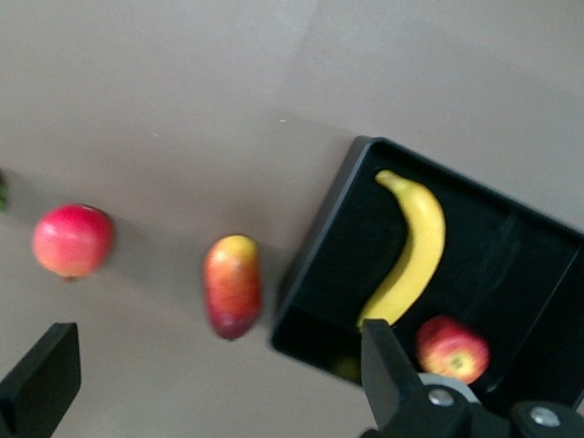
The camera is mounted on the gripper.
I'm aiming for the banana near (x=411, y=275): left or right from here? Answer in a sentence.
For alignment with the banana near (x=411, y=275), the direction of travel is right.
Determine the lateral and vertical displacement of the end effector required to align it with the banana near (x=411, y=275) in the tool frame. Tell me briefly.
Move 7.3 inches right and 4.3 inches down.
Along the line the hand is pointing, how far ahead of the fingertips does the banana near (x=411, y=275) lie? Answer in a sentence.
The along-axis distance from the fingertips to the banana near (x=411, y=275) works out to 14.2 inches.
